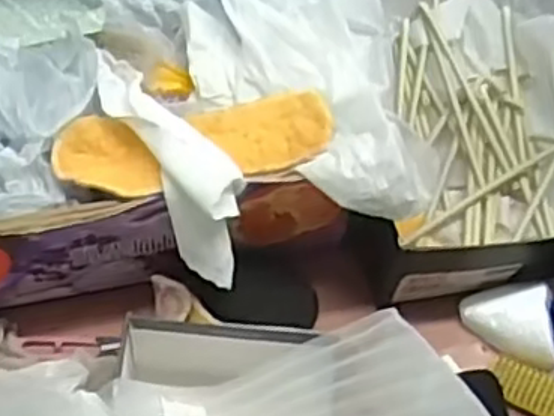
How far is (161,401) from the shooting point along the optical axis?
627 mm

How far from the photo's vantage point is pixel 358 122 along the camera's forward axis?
2.107 feet

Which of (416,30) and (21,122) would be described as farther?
(416,30)

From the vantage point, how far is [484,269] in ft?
2.35

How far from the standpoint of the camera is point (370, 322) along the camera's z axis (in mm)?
614

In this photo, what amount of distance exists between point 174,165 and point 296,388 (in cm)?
18.5

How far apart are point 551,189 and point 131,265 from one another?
14.67 inches

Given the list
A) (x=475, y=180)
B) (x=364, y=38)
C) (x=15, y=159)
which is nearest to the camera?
(x=15, y=159)

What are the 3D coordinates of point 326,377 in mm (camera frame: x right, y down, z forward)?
(35, 121, 621)

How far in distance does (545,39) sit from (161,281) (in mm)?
411

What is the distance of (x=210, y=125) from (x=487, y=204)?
27.5 centimetres

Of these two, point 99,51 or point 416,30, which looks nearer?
point 99,51

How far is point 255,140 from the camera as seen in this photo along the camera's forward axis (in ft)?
2.11

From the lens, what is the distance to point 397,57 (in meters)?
0.83

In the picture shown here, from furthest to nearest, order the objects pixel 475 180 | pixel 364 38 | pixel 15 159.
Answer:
pixel 475 180, pixel 364 38, pixel 15 159

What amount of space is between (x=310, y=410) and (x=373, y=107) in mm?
224

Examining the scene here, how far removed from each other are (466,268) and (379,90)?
0.17m

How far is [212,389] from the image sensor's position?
671 mm

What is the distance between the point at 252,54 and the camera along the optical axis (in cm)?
66.4

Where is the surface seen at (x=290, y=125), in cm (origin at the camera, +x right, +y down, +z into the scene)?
(1.0, -6.2, 65.0)

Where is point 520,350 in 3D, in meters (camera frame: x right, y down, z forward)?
(0.193, 0.114, 0.703)

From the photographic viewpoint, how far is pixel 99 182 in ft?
2.04

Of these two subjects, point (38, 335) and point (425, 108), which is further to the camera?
point (425, 108)
